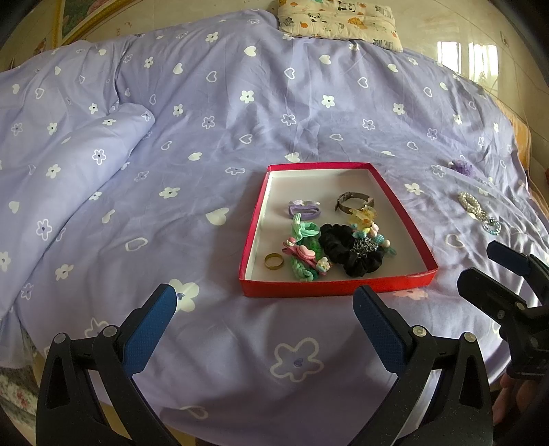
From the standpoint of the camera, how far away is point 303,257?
21.9 cm

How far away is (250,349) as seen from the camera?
15.5cm

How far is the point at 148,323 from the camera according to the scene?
73 millimetres

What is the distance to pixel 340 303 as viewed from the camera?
6.93 inches

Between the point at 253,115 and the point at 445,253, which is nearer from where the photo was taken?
the point at 445,253

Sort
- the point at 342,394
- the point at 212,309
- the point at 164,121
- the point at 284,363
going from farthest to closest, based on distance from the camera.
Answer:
1. the point at 164,121
2. the point at 212,309
3. the point at 284,363
4. the point at 342,394

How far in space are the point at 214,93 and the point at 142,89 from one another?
30.3cm

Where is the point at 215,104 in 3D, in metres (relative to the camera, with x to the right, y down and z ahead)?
(-0.145, -0.362, 0.548)

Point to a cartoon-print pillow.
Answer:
(338,20)

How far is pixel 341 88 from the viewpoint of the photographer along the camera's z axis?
0.52 m

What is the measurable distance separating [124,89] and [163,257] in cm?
74.4

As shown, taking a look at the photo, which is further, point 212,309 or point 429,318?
point 212,309

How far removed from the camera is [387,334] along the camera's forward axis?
6.8 cm

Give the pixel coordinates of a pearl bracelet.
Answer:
(469, 202)

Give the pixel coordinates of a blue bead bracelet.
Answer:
(492, 226)

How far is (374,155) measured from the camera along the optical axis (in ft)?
1.43

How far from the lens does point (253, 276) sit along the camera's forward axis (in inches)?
9.12

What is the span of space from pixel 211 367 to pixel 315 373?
0.09 meters

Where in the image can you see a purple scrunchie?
[461, 166]

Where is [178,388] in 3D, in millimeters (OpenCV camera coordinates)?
(-74, 139, 131)

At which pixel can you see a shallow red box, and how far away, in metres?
[394, 281], 0.171 metres

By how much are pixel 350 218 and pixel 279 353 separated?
0.639ft

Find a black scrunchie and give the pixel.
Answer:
(357, 254)
